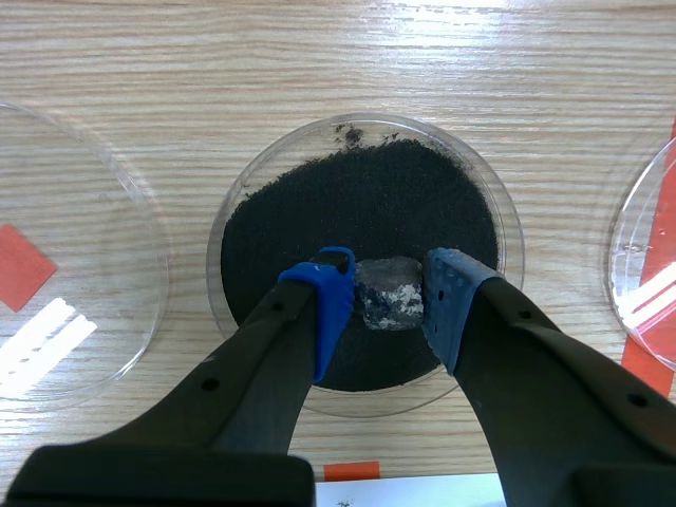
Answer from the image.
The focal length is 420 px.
1. Please give distance of the surface at x=546, y=231 from the surface at x=26, y=187.
(A) 16 centimeters (B) 32 centimeters (C) 8 centimeters (D) 4 centimeters
(A)
2. Checking: how far is the surface at x=373, y=195 from my camera right now?
(A) 19 centimeters (B) 8 centimeters (C) 12 centimeters (D) 5 centimeters
(C)
3. How far into the scene is the surface at x=521, y=138, counting from the camera?
(A) 3 centimeters (B) 24 centimeters (C) 6 centimeters (D) 12 centimeters
(D)
4. How far does the surface at x=306, y=130 lie from the point of view of this shot?
(A) 12 centimeters (B) 6 centimeters
(A)
5. what's the real distance the surface at x=500, y=278 to the surface at x=285, y=281
(A) 2 centimeters (B) 6 centimeters (C) 4 centimeters (D) 9 centimeters
(B)
6. camera to the surface at x=26, y=187 distance pls
(A) 7 centimeters (B) 21 centimeters (C) 12 centimeters
(C)
7. what's the real distance the surface at x=373, y=195 to the surface at x=521, y=138
(A) 5 centimeters (B) 2 centimeters
(A)
8. How far off is the surface at x=285, y=281 from whoever took this picture?
(A) 6 centimeters (B) 12 centimeters
(B)
